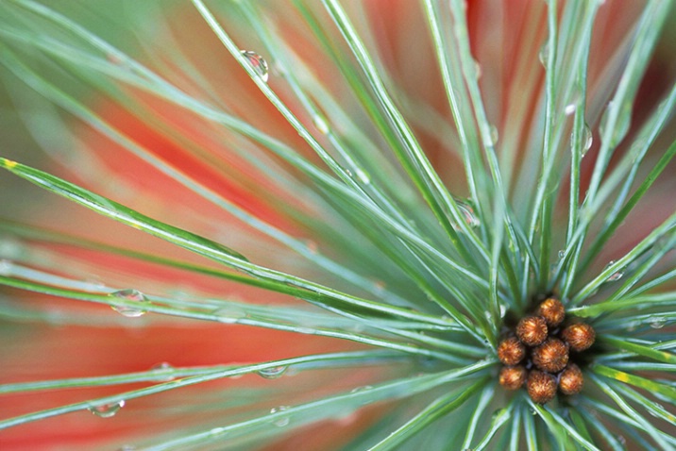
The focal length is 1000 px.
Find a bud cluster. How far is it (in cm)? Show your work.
Position in the image: (545, 353)
Endpoints: (517, 389), (565, 309)
Size in the image = sqrt((565 - 517)**2 + (389 - 309)**2) = 93 px
True size ~ 1.4 cm
Depth = focal length * true size / size in the image = 1000 * 1.4 / 93 = 15.1 cm
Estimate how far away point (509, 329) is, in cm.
15.5
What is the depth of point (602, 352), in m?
0.152
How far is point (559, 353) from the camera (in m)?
0.145
